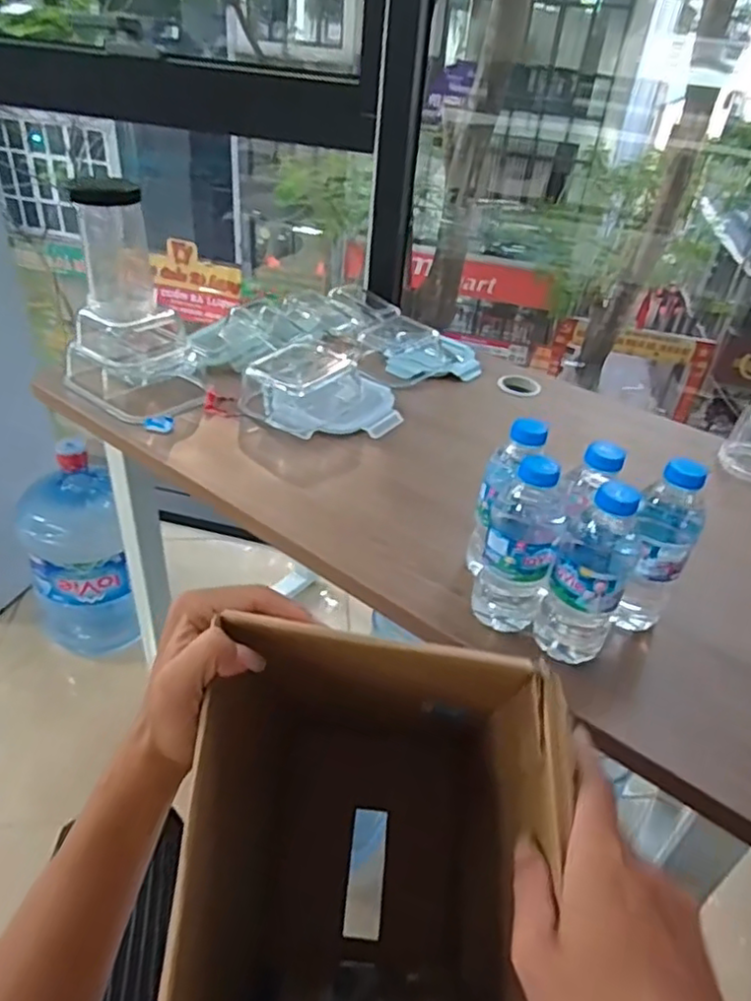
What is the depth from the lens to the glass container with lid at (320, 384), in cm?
88.2
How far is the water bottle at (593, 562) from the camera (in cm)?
54.1
